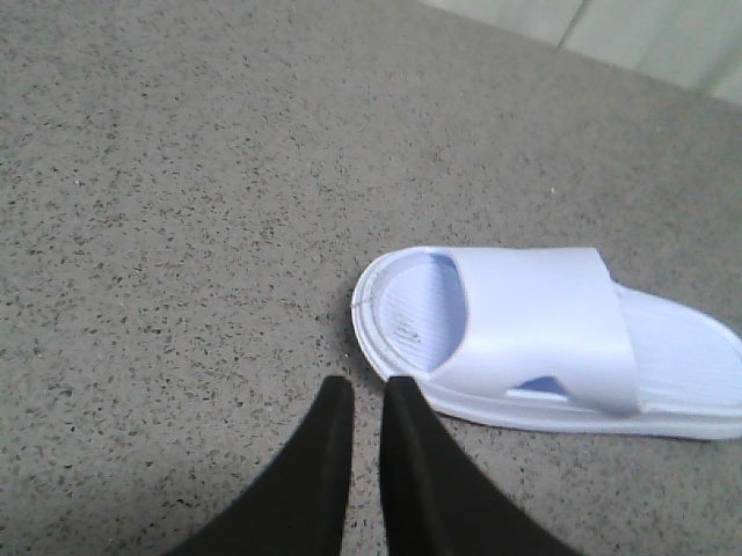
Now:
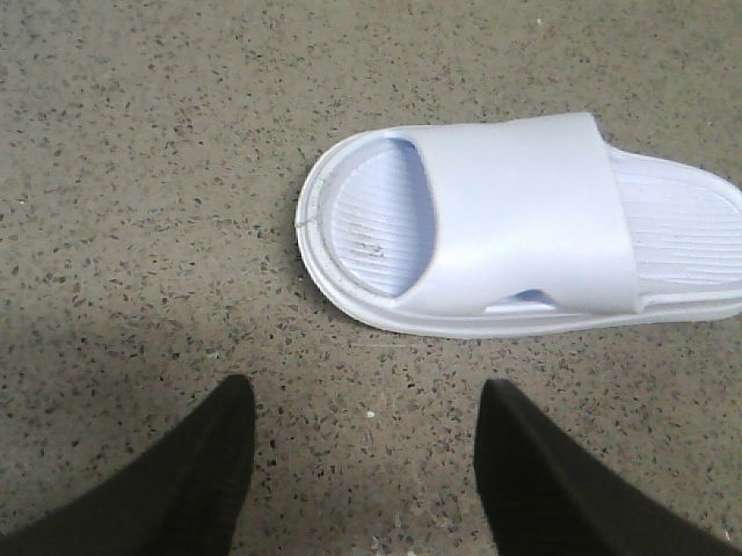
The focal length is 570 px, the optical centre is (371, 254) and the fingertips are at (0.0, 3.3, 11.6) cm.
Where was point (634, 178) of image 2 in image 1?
[637, 312]
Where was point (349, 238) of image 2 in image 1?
[393, 322]
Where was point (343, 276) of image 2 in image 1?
[388, 347]
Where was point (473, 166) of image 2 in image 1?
[499, 274]
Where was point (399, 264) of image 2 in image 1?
[432, 351]
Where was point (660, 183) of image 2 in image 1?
[661, 318]
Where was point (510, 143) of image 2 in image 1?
[531, 263]
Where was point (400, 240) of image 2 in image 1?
[434, 333]
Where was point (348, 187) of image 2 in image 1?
[394, 285]
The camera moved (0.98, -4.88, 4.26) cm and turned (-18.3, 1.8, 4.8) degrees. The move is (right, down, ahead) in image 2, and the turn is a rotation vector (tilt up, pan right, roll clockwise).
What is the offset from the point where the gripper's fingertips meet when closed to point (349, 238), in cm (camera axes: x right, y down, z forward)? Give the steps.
Match in image 1: (393, 322)
Lens distortion: small
With the camera's turn undone = (393, 322) rotated by (18.3, -1.8, -4.8) degrees = (373, 137)
Parallax in y = 137 - 238 = -101 px
Pixels from centre = 137 - 254 = -117 px
Depth = (focal length * move down - pixels from centre * move ahead) / parallax = (570 * (-4.88) - (-117) * 4.26) / (-101) = (-2781.6 - (-498.42)) / (-101) = -2283.18 / (-101) = 22.6 cm
Right of the camera = (x - centre x) * depth / focal length = (349 - 371) * 22.6 / 570 = -0.9 cm
Down from the camera = (y - centre y) * depth / focal length = (238 - 254) * 22.6 / 570 = -0.6 cm
Offset = (right, down, depth) - fingertips = (-0.9, -0.6, 22.6) - (0.0, 3.3, 11.6) = (-0.9, -3.9, 11.0) cm
Between the fingers? no
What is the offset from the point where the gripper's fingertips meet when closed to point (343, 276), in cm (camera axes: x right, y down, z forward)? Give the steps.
Match in image 1: (388, 347)
Lens distortion: small
With the camera's turn undone = (388, 347) rotated by (18.3, -1.8, -4.8) degrees = (370, 163)
Parallax in y = 163 - 276 = -113 px
Pixels from centre = 163 - 254 = -91 px
Depth = (focal length * move down - pixels from centre * move ahead) / parallax = (570 * (-4.88) - (-91) * 4.26) / (-113) = (-2781.6 - (-387.66)) / (-113) = -2393.94 / (-113) = 21.2 cm
Right of the camera = (x - centre x) * depth / focal length = (343 - 371) * 21.2 / 570 = -1.0 cm
Down from the camera = (y - centre y) * depth / focal length = (276 - 254) * 21.2 / 570 = 0.8 cm
Offset = (right, down, depth) - fingertips = (-1.0, 0.8, 21.2) - (0.0, 3.3, 11.6) = (-1.0, -2.5, 9.6) cm
Between the fingers? no
